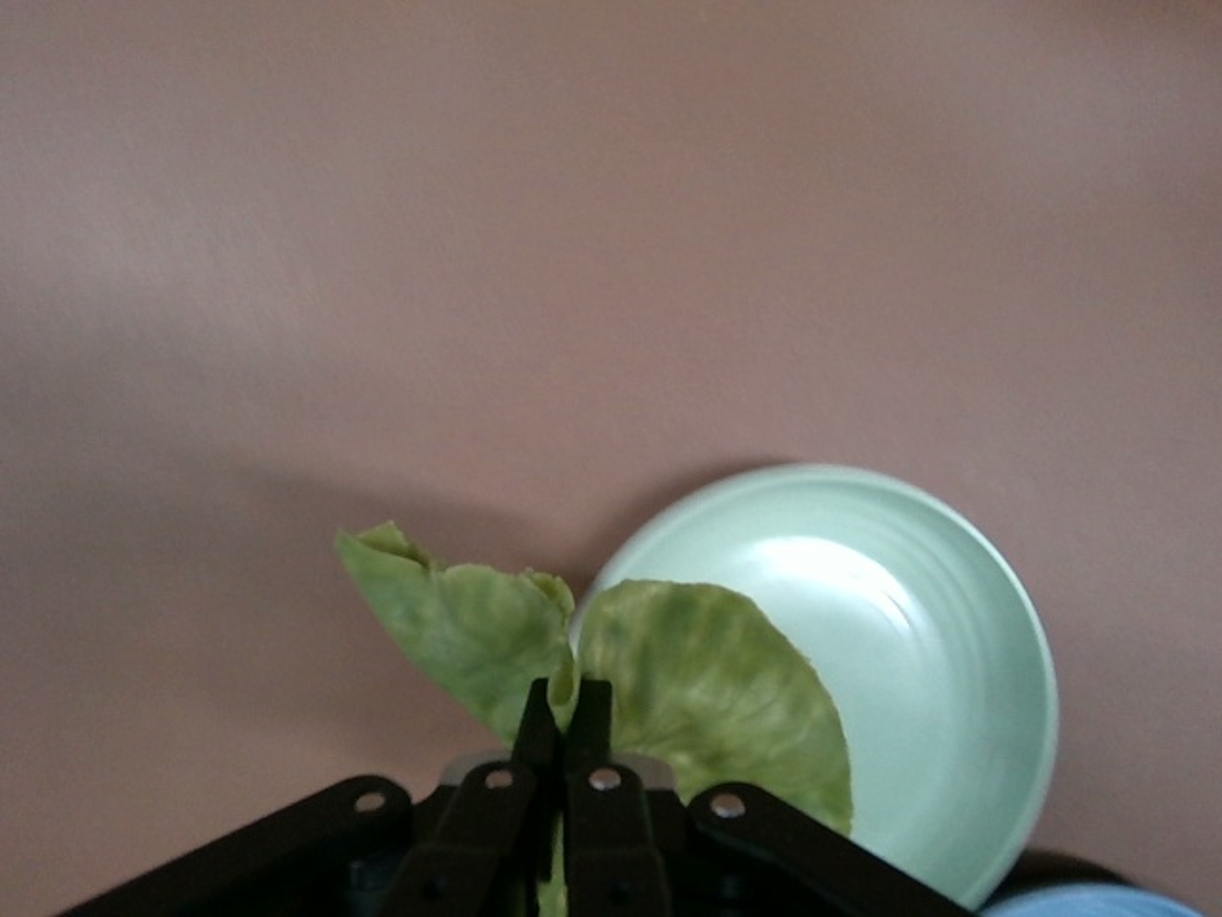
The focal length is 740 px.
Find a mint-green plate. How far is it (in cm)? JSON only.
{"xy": [919, 629], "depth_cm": 30.2}
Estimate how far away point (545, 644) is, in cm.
17.2
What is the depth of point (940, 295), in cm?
30.5
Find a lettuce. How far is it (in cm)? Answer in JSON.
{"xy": [718, 698], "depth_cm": 16.5}
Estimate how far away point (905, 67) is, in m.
0.301
